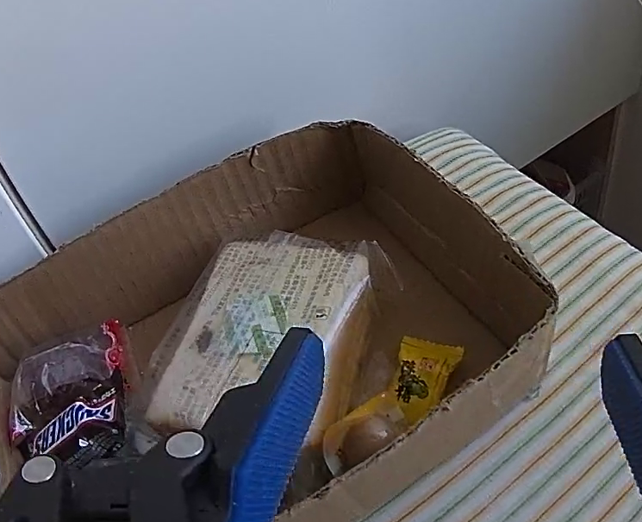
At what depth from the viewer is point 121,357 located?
0.27 m

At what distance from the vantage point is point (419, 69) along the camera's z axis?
359 mm

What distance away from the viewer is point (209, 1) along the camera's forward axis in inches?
10.15

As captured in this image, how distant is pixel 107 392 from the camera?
9.23 inches

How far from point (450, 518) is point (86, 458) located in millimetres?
156

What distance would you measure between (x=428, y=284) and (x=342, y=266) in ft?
0.20

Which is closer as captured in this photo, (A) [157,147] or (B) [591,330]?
(B) [591,330]

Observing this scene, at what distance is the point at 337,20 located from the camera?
30.4cm

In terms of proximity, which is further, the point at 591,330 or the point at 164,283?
the point at 164,283

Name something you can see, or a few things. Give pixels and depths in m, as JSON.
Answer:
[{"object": "wrapped sandwich", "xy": [255, 315], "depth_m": 0.225}, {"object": "yellow packet", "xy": [421, 381], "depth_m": 0.215}, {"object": "cardboard box", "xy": [455, 196], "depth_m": 0.220}]

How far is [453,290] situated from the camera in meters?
0.25

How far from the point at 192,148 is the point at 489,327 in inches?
7.70

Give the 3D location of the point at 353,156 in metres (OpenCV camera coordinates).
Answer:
(0.018, -0.058, 0.291)

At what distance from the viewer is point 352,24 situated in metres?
0.31

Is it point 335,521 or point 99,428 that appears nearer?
point 335,521

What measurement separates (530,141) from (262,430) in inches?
18.65

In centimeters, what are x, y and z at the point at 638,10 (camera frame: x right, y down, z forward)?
(32.7, -26.7, 44.3)

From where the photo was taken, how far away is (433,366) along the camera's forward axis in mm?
218
